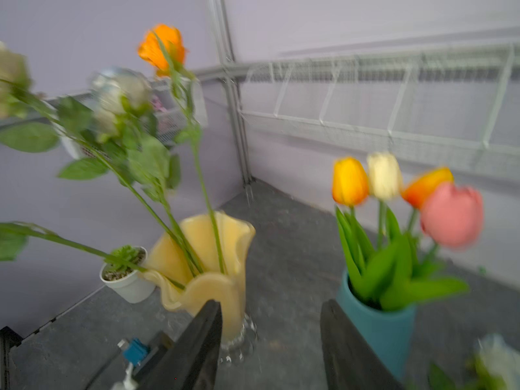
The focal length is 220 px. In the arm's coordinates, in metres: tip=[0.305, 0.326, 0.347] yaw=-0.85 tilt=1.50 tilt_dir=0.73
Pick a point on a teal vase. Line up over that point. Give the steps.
Teal vase: at (377, 324)
Going straight down, the gripper lands: below the picture
Offset right in the picture ≈ 0.089 m
Offset up in the picture ≈ 0.062 m
Picture right, in the arm's axes = (cos(yaw), sin(yaw)) = (cos(-0.85), sin(-0.85)) = (0.660, -0.751)
Picture up, in the arm's axes = (-sin(yaw), cos(yaw)) = (0.751, 0.660)
Move = offset right × picture right + offset up × picture up = 0.089 × (0.660, -0.751) + 0.062 × (0.751, 0.660) = (0.105, -0.026) m
Target = tip + move = (0.305, 0.326) + (0.105, -0.026) = (0.410, 0.300) m
Length of the move = √(0.105² + (-0.026)²) = 0.108 m
Lined up before moving (within 0.02 m)? 0.108 ≥ 0.02, so no
